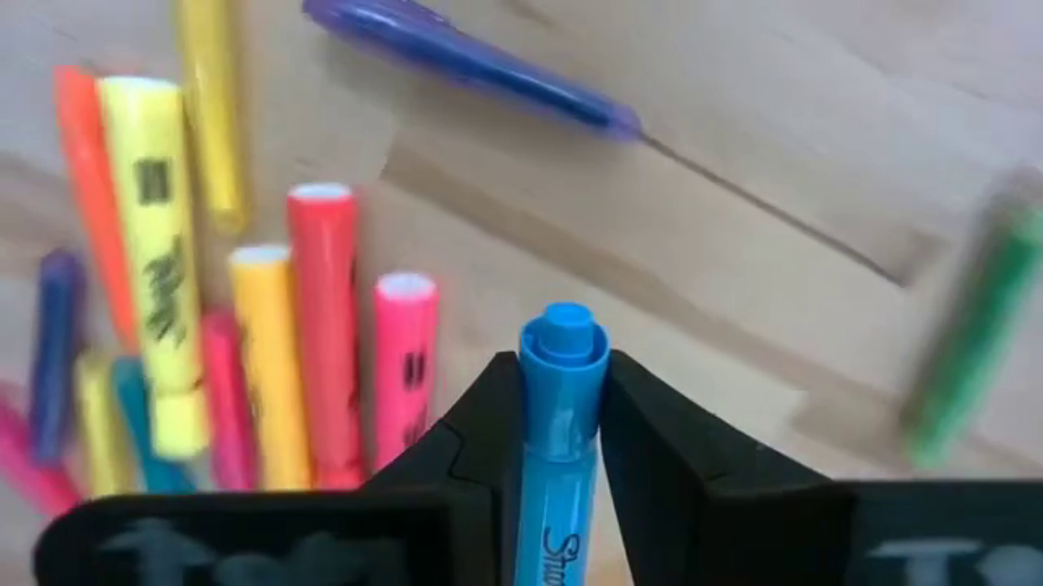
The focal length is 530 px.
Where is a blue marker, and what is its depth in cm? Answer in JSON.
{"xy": [563, 352], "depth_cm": 9.3}
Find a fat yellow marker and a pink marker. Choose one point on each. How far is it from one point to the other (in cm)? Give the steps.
Fat yellow marker: pixel (225, 165), depth ≈ 14.8 cm
Pink marker: pixel (408, 292), depth ≈ 15.6 cm
Difference in the image plane ≈ 6.1 cm
Depth difference = 15.6 − 14.8 = 0.8 cm
Distance = √(difference in the image plane² + depth difference²) = √(6.1² + 0.8²) = 6.2 cm
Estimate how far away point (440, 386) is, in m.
0.184
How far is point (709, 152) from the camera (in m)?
0.148
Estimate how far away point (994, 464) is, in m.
0.183
